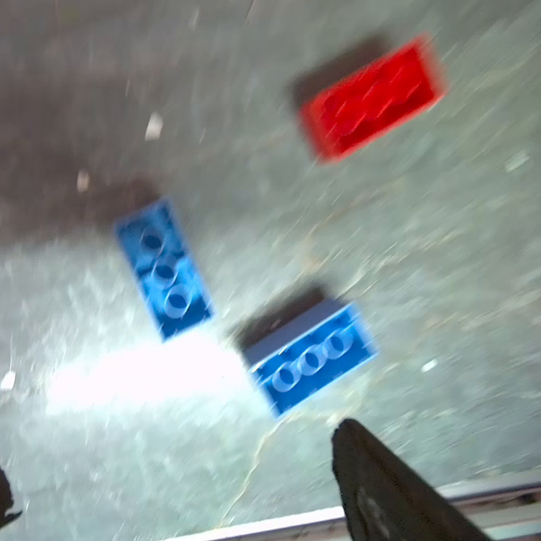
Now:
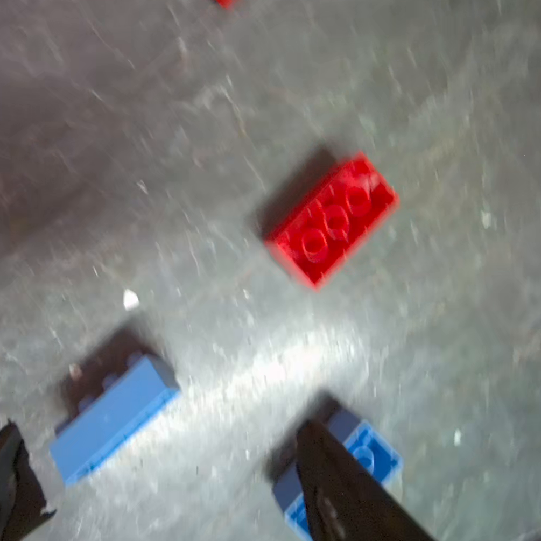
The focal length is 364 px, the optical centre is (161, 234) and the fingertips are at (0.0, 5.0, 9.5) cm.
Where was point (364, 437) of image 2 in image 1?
[345, 319]
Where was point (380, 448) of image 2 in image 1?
[358, 336]
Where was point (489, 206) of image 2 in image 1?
[524, 153]
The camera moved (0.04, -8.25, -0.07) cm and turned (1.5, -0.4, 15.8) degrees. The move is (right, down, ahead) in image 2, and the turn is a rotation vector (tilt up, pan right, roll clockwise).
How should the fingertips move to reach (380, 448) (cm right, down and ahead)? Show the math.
In image 1: (358, 336)
Lens distortion: small
Without the rotation = (358, 336) rotated by (-1.5, 0.4, -15.8) degrees = (384, 288)
Disparity in y = 288 − 448 = -160 px
Pixels from centre = 288 − 234 = 54 px
Depth = (focal length × move down − pixels from centre × move ahead) ÷ disparity = (364 × (-8.25) − 54 × (-0.07)) ÷ (-160) = (-3003 − (-3.78)) ÷ (-160) = -2999.22 ÷ (-160) = 18.7 cm
Right of the camera ≈ 11.3 cm
Down from the camera ≈ 10.3 cm
Offset = (right, down, depth) − fingertips = (11.3, 10.3, 18.7) − (0.0, 5.0, 9.5) = (11.3, 5.3, 9.2) cm
Between the fingers? no
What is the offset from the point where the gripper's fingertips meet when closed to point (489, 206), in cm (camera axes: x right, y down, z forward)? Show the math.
In image 1: (524, 153)
Lens distortion: small
Without the rotation = (524, 153) rotated by (-1.5, 0.4, -15.8) degrees = (491, 67)
Disparity in y = 67 − 206 = -139 px
Pixels from centre = 67 − 234 = -167 px
Depth = (focal length × move down − pixels from centre × move ahead) ÷ disparity = (364 × (-8.25) − (-167) × (-0.07)) ÷ (-139) = (-3003 − 11.69) ÷ (-139) = -3014.69 ÷ (-139) = 21.7 cm
Right of the camera ≈ 19.6 cm
Down from the camera ≈ -1.5 cm
Offset = (right, down, depth) − fingertips = (19.6, -1.5, 21.7) − (0.0, 5.0, 9.5) = (19.6, -6.5, 12.2) cm
Between the fingers? no
